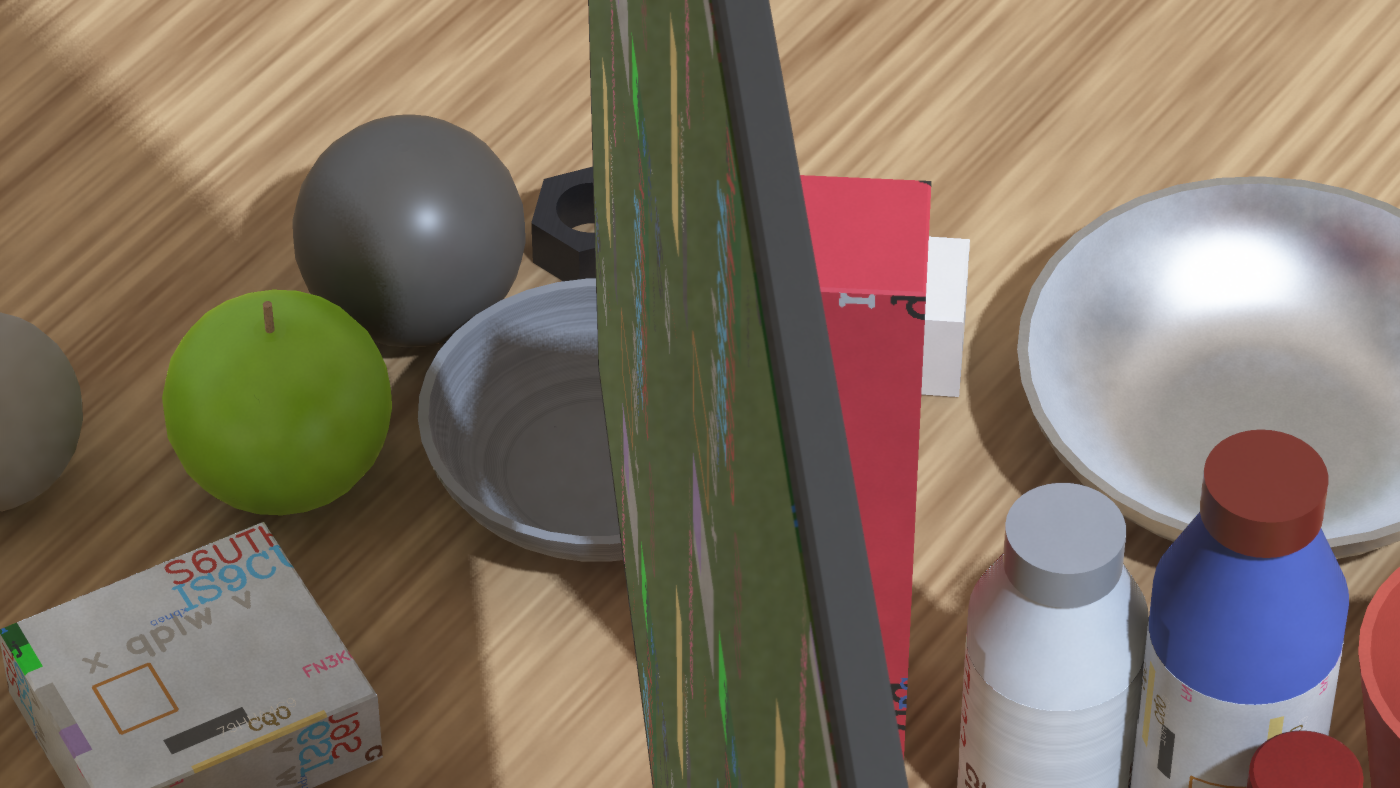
### The bottle at pixel <1241, 618> nearer to the lens than the bowl at pixel <1224, 346>? Reply YES or NO.
YES

### How much further away from here is the ball at pixel <409, 228> than the spot at <1281, 480> in m? Roughly is fine. Digits only.
0.2

### From where this photo was taken, how far away is the spot at <615, 698> in m? Roughly is fine. Digits only.
1.3

### the spot at <824, 97> or the spot at <973, 729> nearer to camera
spot at <973, 729>

### Distance of the spot at <431, 344> from camera < 3 metres? Reply YES or NO.
YES

### Could you tell me how far apart the bowl at pixel <1224, 346> and the bottle at pixel <1241, 618> really are in m? Roughly is fine. Digits only.
0.2

